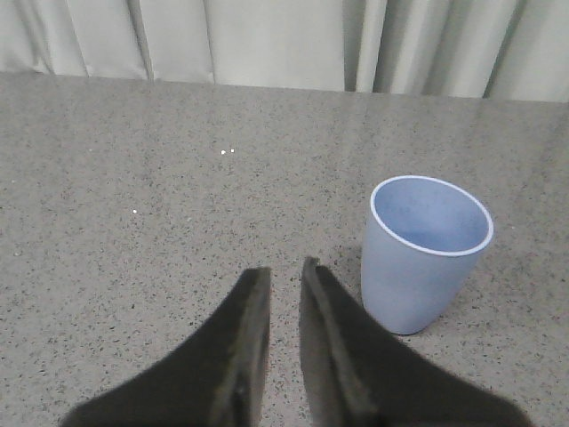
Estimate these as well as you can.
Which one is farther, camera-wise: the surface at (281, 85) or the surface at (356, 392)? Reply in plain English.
The surface at (281, 85) is further away.
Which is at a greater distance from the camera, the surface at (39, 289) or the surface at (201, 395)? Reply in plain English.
The farther one is the surface at (39, 289).
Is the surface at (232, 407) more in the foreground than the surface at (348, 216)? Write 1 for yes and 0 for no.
1
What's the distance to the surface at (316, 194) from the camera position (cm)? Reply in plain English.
About 46.2 centimetres from the camera.
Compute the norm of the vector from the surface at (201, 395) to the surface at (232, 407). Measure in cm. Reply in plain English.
They're about 0.5 centimetres apart.
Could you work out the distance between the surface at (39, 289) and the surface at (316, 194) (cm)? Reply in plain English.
It comes to 26.6 centimetres.
